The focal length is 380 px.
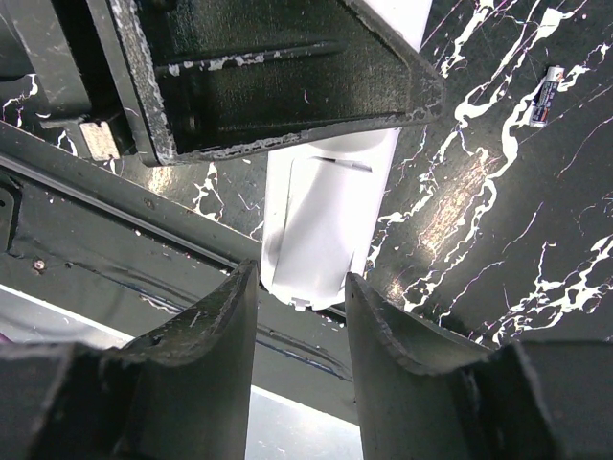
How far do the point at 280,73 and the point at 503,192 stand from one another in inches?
10.68

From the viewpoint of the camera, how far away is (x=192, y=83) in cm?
9.7

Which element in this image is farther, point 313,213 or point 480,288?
point 480,288

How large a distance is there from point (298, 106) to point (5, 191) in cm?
33.9

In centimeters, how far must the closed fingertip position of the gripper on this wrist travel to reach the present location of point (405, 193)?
19.4

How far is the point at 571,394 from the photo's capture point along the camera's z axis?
0.102 ft

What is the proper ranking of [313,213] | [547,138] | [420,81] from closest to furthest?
[420,81] → [313,213] → [547,138]

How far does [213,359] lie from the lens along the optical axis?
70mm

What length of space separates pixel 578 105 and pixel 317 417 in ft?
1.294

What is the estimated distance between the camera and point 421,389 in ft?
0.158

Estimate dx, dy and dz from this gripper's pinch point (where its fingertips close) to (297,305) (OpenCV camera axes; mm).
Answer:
(-4, 11, 9)

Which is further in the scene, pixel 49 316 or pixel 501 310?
pixel 49 316

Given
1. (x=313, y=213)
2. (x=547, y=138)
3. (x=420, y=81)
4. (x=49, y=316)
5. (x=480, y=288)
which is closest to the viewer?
(x=420, y=81)

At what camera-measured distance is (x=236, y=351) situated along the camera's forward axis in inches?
3.43

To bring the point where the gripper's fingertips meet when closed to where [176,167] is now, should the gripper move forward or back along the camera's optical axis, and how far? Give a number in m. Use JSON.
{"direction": "forward", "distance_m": 0.166}

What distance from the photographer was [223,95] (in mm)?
102

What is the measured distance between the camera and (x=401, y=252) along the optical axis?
1.116ft

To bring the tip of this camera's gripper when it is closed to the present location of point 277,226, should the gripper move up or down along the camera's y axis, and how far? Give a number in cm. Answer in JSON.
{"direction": "up", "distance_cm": 2.2}

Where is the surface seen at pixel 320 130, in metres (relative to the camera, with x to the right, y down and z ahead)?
(0.003, -0.029, 0.106)

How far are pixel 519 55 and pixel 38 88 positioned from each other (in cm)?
36.8

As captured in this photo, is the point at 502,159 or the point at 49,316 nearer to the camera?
the point at 502,159

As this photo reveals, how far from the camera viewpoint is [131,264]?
1.170ft

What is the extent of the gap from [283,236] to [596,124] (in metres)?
0.284

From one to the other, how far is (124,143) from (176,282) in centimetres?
29.2

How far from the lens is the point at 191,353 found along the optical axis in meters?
0.073

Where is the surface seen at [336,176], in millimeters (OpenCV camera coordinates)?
(9, -20, 130)

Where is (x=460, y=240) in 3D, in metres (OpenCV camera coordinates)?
(0.133, 0.005, 0.332)
